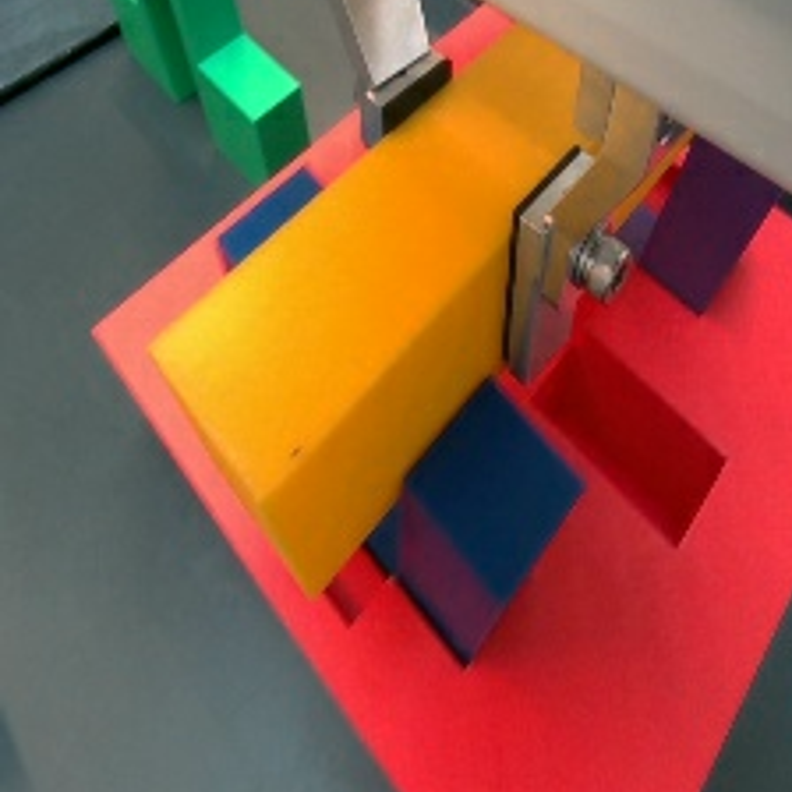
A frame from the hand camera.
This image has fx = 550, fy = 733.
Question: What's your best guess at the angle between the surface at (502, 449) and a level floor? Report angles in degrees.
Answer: ~1 deg

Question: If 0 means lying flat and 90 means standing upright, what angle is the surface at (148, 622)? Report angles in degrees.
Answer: ~0 deg

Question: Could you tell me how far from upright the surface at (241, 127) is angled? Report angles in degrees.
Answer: ~1 deg

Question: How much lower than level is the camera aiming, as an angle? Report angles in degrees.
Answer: ~58 deg

